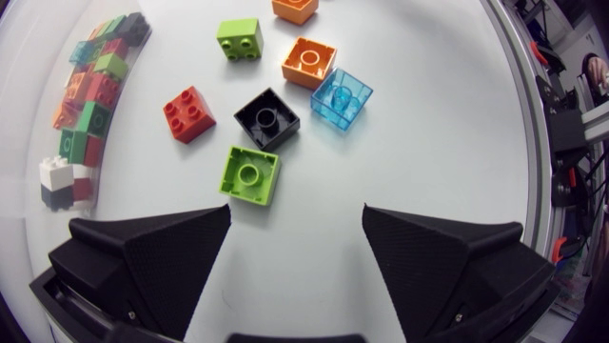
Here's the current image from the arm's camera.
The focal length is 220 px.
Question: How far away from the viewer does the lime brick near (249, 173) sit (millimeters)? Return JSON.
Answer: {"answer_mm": 138}

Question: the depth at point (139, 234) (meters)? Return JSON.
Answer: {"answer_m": 0.044}

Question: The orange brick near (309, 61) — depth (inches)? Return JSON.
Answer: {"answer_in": 6.0}

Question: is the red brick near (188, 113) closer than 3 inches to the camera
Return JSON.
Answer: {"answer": false}

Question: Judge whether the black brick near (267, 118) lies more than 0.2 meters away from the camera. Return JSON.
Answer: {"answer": false}

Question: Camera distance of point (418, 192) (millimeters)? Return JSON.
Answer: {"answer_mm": 145}

